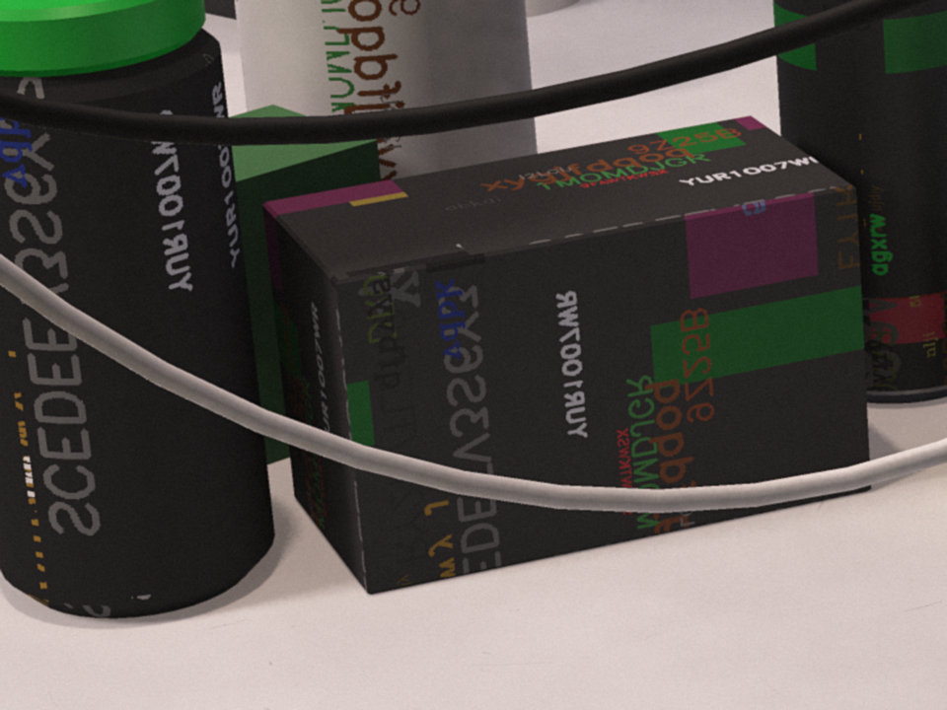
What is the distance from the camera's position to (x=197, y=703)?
0.81 metres

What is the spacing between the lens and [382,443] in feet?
2.78

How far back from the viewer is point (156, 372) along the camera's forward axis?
58.6 cm

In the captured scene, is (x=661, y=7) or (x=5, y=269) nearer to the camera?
(x=5, y=269)

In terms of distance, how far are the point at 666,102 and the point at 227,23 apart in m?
0.20

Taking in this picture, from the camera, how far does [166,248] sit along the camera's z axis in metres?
0.83

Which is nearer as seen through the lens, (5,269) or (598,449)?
(5,269)

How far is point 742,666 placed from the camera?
809mm

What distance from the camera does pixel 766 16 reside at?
1278 millimetres

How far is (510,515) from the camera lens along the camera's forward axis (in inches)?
33.98

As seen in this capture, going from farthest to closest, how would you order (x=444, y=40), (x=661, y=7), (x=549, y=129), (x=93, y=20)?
(x=661, y=7), (x=549, y=129), (x=444, y=40), (x=93, y=20)

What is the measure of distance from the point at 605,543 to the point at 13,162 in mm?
165

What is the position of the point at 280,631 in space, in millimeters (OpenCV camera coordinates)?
(-43, 62, 845)

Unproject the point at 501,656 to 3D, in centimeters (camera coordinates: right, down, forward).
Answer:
(0.6, 6.5, 82.3)

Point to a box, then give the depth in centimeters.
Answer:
[569,340], 85.4 centimeters

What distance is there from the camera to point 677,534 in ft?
2.88

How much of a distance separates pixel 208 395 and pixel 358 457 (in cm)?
2.6

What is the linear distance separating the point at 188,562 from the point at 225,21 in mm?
506
